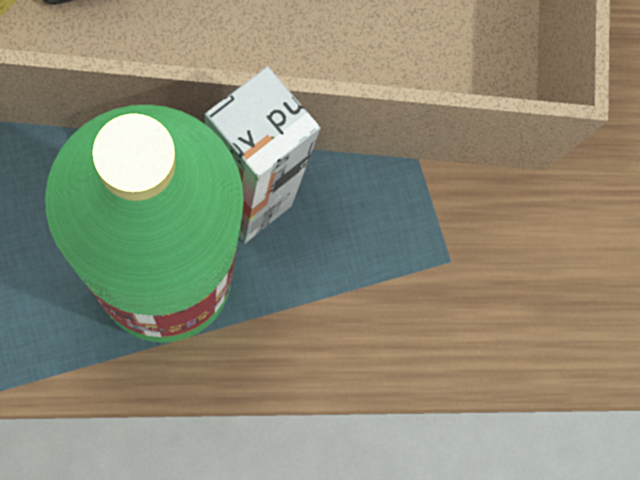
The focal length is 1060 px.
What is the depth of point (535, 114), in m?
0.629
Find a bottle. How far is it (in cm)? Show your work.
Location: (148, 218)
Edges: (79, 276), (232, 159)
Size in the image = sqrt((232 - 79)**2 + (276 - 159)**2) = 193 px
True size ~ 8.6 cm
Depth = focal length * true size / size in the image = 1060 * 8.6 / 193 = 47.2 cm
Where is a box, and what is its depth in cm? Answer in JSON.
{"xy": [265, 146], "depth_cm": 53.6}
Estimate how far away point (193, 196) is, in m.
0.442
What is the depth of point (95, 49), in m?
0.727
